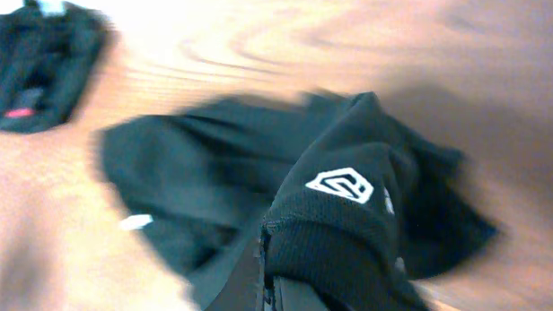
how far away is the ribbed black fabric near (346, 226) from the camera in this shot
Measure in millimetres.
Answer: 88 millimetres.
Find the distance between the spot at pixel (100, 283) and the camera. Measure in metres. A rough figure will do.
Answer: 0.35 metres.
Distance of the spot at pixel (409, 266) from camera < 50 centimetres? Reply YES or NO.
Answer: YES.
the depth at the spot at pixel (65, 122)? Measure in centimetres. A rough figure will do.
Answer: 48 centimetres.
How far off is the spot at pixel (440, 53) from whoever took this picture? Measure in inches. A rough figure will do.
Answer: 10 inches.
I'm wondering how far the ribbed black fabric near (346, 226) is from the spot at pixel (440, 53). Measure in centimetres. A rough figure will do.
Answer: 25 centimetres.
